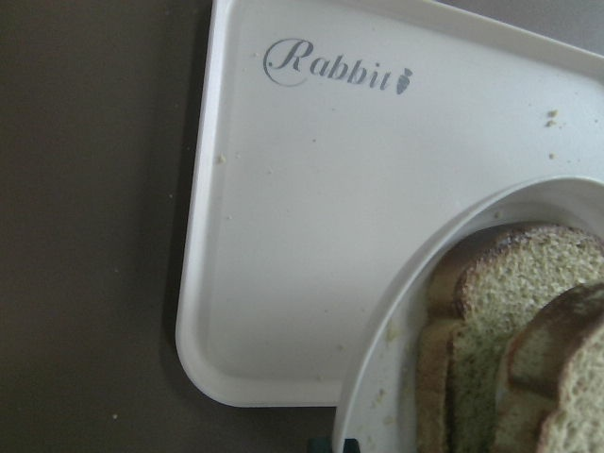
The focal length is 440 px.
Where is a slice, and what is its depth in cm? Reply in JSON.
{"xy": [495, 278], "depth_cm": 16.1}
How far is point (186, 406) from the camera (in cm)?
20.6
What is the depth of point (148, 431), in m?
0.200
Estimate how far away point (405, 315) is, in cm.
16.8
